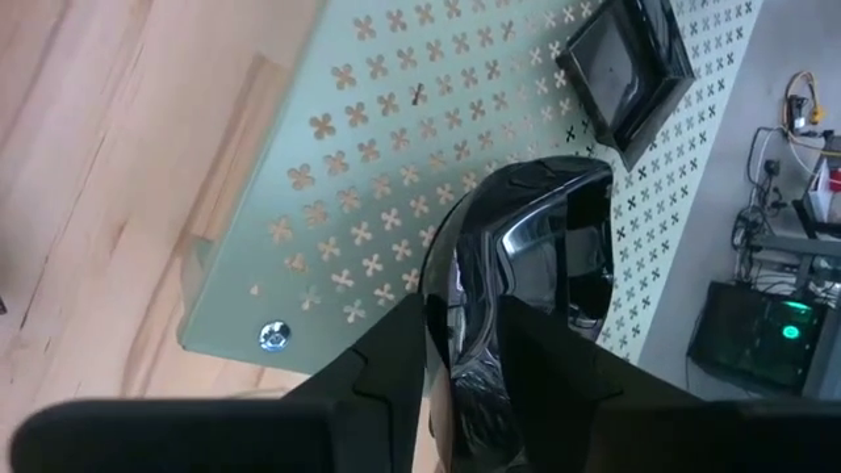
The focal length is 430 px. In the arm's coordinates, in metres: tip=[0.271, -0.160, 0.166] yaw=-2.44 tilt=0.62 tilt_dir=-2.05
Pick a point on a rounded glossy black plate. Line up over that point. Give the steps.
Rounded glossy black plate: at (526, 256)
Spot straight below the gripper: (463, 314)
Gap right in the picture: about 0.021 m
Gap up in the picture: about 0.014 m
Picture right, in the arm's axes = (cos(yaw), sin(yaw)) = (cos(-2.44), sin(-2.44)) = (-0.764, -0.645)
Picture up, in the arm's axes = (-sin(yaw), cos(yaw)) = (0.645, -0.764)
Move = gap right * picture right + gap up * picture up = 0.021 * (-0.764, -0.645) + 0.014 * (0.645, -0.764) = (-0.007, -0.024) m
Target = tip + move = (0.271, -0.160) + (-0.007, -0.024) = (0.264, -0.184) m
Length of the move = sqrt((-0.007)^2 + (-0.024)^2) = 0.025 m
Lined up before moving (within 0.02 m)? 0.025 >= 0.02, so no
